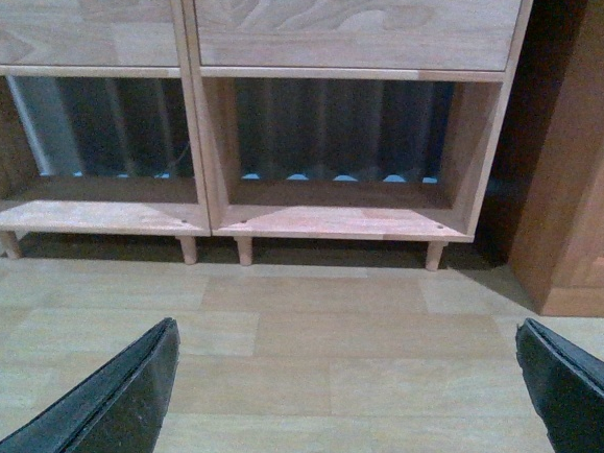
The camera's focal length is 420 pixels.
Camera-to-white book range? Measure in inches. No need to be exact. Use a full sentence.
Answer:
I don't see the white book anywhere in the frame.
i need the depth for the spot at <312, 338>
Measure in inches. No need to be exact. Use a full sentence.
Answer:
The spot at <312, 338> sits 32 inches from the camera.
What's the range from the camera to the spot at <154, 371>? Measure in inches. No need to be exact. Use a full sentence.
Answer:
The estimated depth of the spot at <154, 371> from the camera is 3 inches.
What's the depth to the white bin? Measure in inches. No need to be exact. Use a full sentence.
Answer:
I don't see any white bin in this image.
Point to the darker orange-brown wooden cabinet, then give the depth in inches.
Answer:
<592, 164>, 29 inches
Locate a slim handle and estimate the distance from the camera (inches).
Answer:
I can't answer that: there isn't a slim handle in the photo.
